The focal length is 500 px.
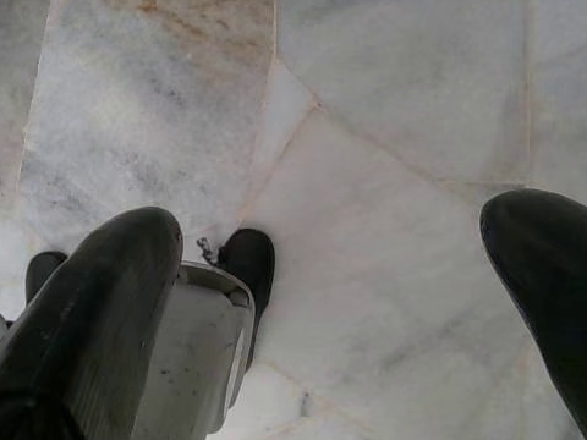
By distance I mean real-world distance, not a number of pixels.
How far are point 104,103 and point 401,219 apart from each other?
413mm

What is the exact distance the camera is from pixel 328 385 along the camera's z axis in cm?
63.7

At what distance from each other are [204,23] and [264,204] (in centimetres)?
24.6

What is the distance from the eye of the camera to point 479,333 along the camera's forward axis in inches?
24.86

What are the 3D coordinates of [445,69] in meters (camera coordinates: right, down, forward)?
(0.188, -0.187, 0.622)

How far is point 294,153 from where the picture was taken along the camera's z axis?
62.6 centimetres

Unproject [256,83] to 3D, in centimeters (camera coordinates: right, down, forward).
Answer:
(-4.8, -17.4, 62.4)

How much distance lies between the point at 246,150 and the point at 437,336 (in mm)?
336

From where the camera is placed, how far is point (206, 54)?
2.047ft

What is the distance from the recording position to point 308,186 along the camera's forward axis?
62.7cm

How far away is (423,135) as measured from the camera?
24.59 inches

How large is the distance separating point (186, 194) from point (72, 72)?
0.22 m

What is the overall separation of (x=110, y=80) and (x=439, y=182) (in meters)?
0.44

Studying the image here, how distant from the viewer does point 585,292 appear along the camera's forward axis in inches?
2.98

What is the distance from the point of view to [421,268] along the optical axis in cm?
63.0

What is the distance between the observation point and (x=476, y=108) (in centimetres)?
62.4

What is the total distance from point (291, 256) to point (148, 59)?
1.038 feet

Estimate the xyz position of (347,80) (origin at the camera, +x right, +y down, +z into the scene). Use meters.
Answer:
(0.067, -0.175, 0.622)
